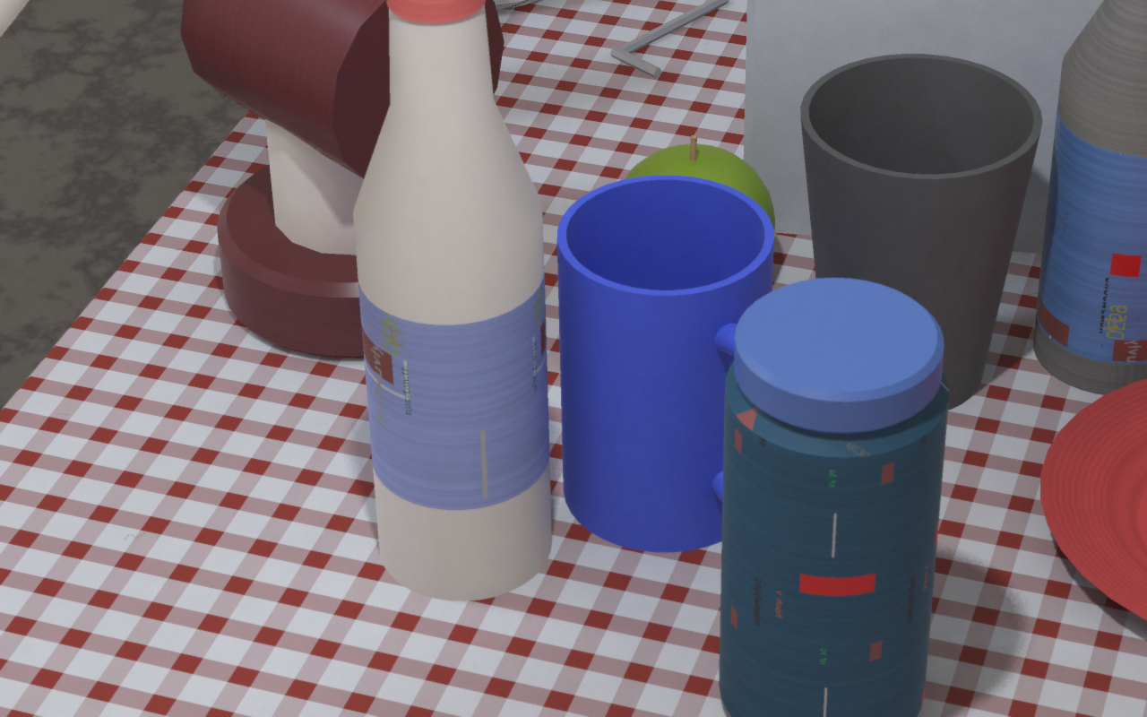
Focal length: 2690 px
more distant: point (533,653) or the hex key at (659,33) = the hex key at (659,33)
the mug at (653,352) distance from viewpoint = 87.8 centimeters
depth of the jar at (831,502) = 77.9 centimeters
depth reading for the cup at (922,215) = 92.3 centimeters
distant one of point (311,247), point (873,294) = point (311,247)
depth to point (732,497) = 80.5 centimeters
